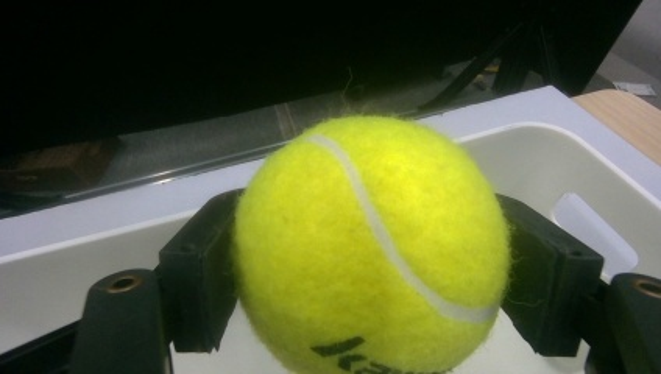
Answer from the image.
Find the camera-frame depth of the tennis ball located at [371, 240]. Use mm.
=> 61
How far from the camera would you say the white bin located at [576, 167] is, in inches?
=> 5.8
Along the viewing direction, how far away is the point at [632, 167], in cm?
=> 26.6
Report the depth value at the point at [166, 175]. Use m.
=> 1.173
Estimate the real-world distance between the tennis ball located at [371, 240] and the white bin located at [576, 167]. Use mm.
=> 135
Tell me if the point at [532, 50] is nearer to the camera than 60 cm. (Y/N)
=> N
